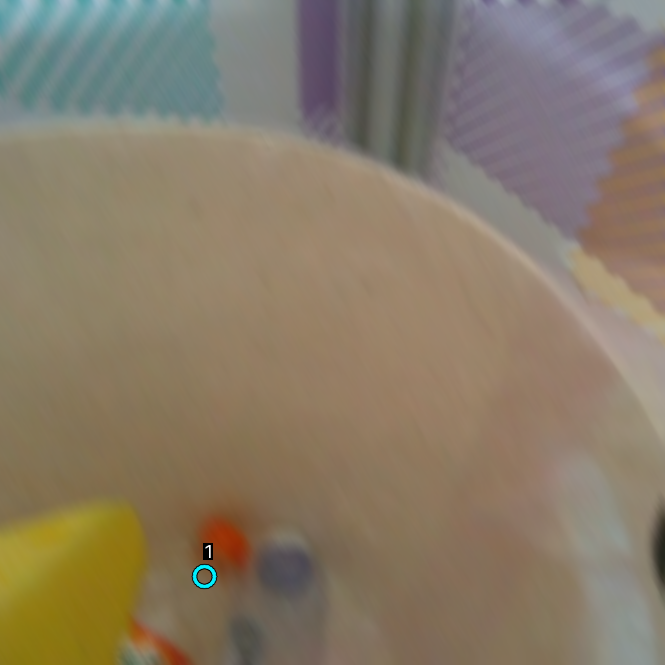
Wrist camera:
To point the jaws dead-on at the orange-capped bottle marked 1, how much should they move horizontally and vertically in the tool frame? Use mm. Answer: 116 millimetres to the left, then 231 millimetres down
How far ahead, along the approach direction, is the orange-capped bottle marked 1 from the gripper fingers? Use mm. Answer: 179 millimetres
